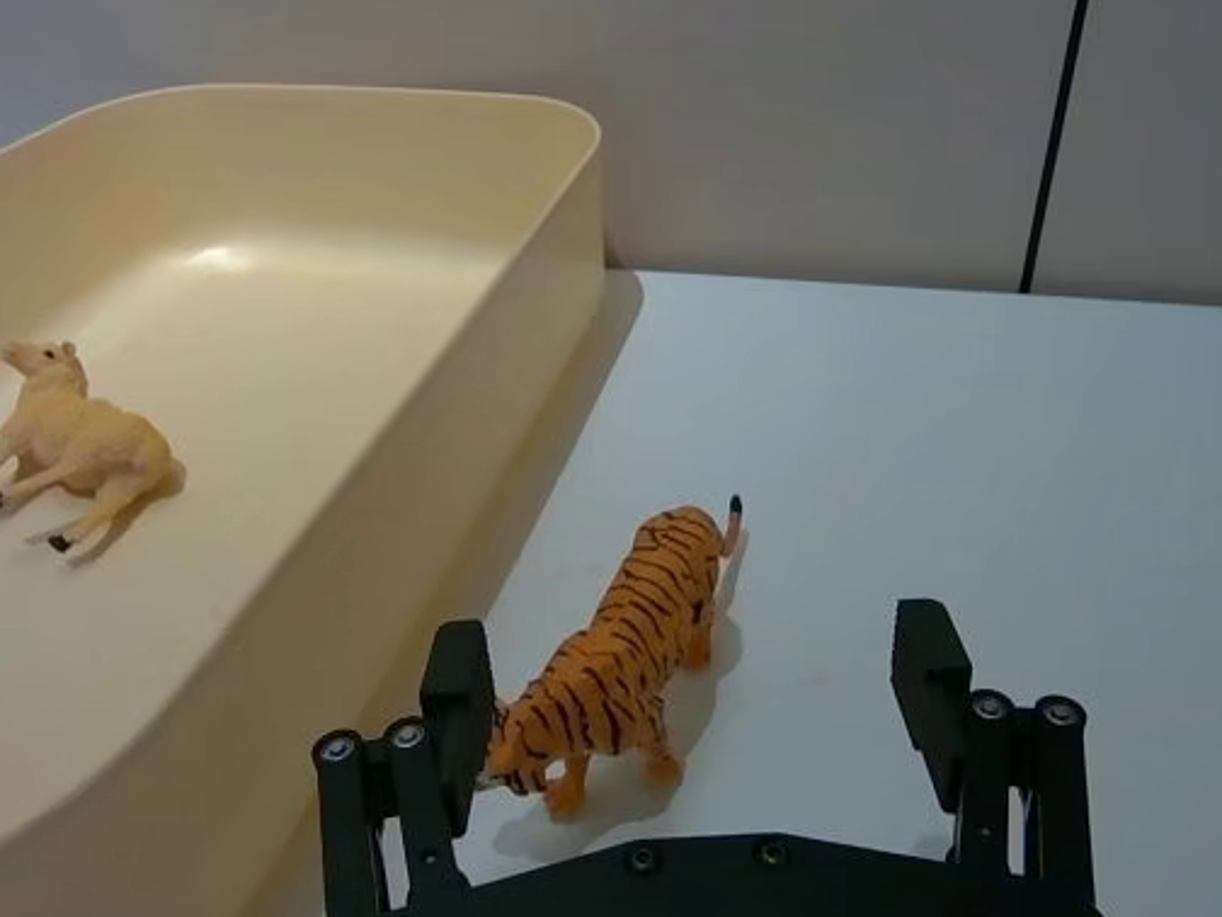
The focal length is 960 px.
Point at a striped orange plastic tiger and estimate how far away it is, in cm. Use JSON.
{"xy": [619, 651], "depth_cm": 21.1}
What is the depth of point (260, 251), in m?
0.46
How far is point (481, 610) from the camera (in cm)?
28.9
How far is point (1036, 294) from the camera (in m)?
0.41
